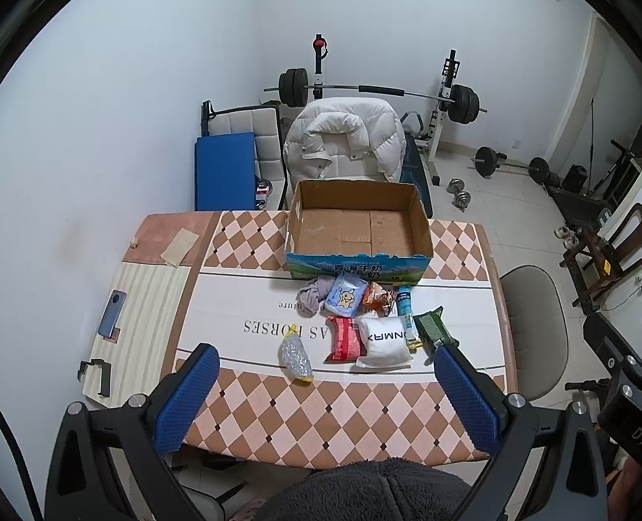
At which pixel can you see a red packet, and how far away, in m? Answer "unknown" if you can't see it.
344,339, 0.512 metres
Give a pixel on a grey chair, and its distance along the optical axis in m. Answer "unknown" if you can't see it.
532,315, 0.481 metres
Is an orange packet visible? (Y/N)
Y
